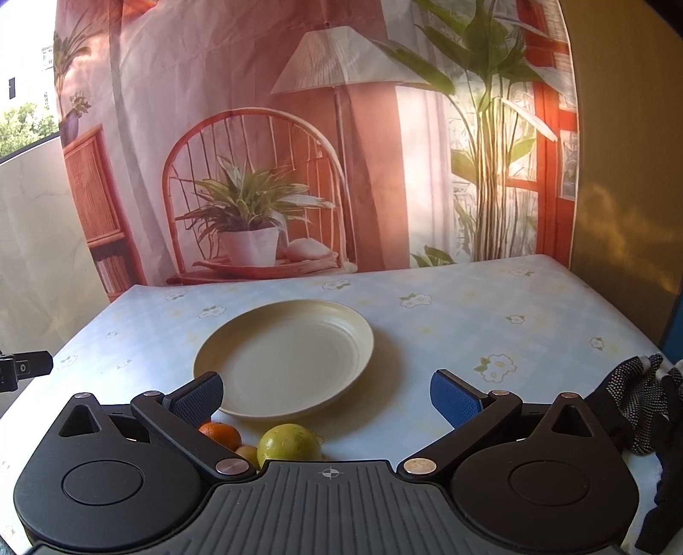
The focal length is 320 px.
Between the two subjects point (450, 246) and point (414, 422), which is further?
point (450, 246)

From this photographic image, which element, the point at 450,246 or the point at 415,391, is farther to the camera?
the point at 450,246

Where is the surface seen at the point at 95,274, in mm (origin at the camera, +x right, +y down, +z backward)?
(-757, -76, -838)

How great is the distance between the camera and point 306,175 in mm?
566

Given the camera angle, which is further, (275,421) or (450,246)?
(450,246)

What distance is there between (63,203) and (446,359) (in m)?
1.132

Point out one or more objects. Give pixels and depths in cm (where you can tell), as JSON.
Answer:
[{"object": "dark speckled glove", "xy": [636, 405]}, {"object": "yellow-green fruit", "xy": [290, 442], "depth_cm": 20.5}, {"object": "empty plate", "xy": [341, 316], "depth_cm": 37.7}, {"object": "tablecloth", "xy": [448, 324], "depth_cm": 36.2}, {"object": "orange fruit", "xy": [222, 433], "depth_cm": 22.9}, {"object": "smaller pale fruit", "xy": [247, 452]}]

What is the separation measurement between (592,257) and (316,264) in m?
0.620

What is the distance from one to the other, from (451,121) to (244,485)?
0.615 m

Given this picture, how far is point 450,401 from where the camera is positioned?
0.367ft

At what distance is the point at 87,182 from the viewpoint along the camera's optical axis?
0.603 metres

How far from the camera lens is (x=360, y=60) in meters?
0.443

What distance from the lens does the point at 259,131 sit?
1.735 ft

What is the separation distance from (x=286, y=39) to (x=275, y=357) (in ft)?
1.774

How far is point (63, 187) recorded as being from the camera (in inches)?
28.31

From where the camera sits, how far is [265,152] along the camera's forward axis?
54.9cm

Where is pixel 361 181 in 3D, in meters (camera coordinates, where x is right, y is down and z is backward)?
(0.064, -0.218, -0.565)

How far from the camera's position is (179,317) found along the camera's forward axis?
0.477 meters
